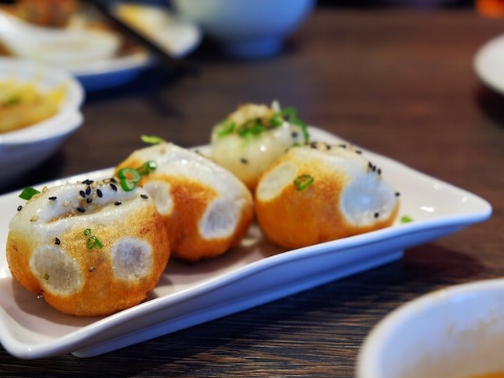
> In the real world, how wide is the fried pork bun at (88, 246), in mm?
About 58 mm.
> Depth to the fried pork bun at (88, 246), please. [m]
About 0.36 m.
